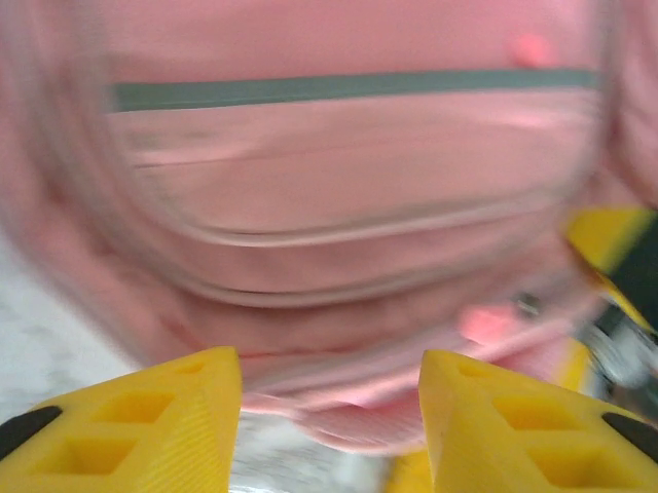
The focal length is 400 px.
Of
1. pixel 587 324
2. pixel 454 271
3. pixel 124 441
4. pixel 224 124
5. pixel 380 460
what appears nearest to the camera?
pixel 124 441

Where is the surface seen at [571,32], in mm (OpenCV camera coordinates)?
(116, -101, 190)

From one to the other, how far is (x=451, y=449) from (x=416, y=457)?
7.61 inches

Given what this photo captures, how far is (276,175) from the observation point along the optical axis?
0.157 metres

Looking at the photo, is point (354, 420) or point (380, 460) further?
point (380, 460)

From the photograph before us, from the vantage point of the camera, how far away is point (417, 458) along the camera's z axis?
24.1 centimetres

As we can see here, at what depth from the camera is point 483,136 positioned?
0.576 feet

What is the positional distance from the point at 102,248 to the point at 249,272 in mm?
58

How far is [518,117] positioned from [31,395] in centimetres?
24.0

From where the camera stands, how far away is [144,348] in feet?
0.534

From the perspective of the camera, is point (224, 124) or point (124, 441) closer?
point (124, 441)

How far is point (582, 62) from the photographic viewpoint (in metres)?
0.193

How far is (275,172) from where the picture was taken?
157 millimetres

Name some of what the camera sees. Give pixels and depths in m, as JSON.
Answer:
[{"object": "blurred pink fabric", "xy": [350, 205], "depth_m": 0.165}]

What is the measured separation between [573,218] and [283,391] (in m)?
0.171

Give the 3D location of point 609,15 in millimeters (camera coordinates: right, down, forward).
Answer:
(139, -113, 197)

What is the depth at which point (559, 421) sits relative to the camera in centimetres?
6.5

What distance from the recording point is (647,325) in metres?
0.175
